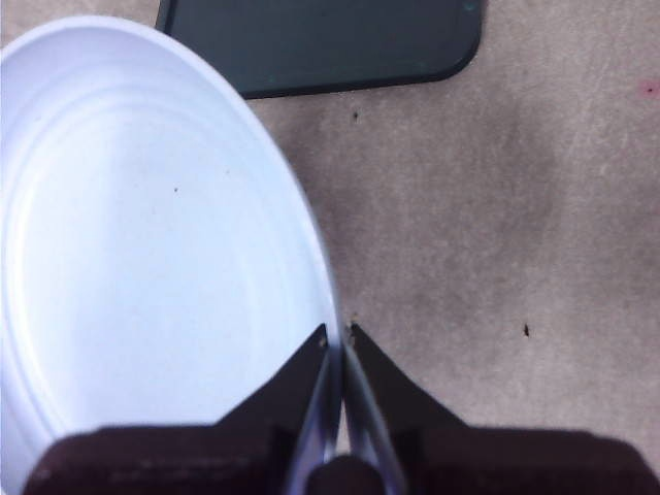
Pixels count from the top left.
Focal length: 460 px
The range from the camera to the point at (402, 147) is 284 mm.
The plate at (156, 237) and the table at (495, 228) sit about 171 mm from each other.
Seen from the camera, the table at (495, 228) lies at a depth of 252 mm.
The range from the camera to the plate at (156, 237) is 179 mm.
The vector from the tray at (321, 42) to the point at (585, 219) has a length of 202 mm.
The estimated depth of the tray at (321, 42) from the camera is 318 mm.
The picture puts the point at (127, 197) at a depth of 180 mm.
